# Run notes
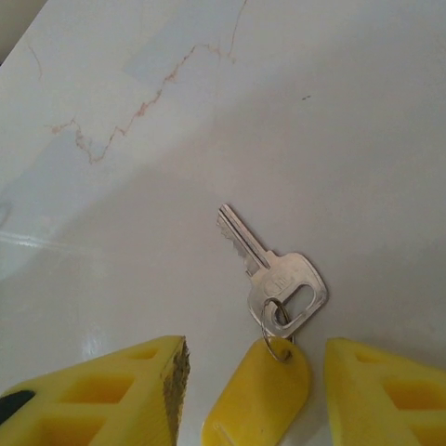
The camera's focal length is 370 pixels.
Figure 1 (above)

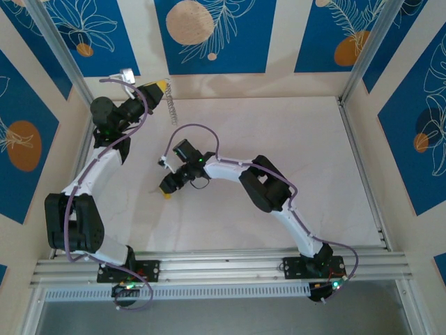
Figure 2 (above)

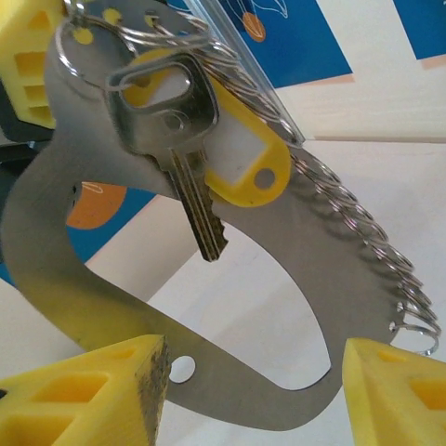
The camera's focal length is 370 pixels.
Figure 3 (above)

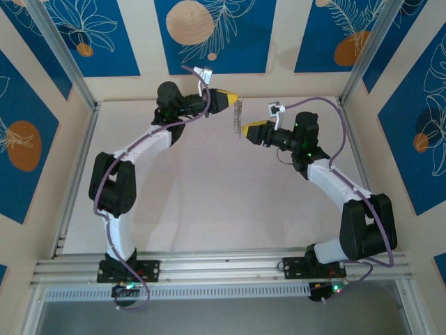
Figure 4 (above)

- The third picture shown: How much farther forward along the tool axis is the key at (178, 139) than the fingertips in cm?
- 1.9 cm.
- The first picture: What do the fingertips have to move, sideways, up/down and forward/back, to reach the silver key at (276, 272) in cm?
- Right 0.7 cm / up 0.5 cm / forward 2.9 cm.
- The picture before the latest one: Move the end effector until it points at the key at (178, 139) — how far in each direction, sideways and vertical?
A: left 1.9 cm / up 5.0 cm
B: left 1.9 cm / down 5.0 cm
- A
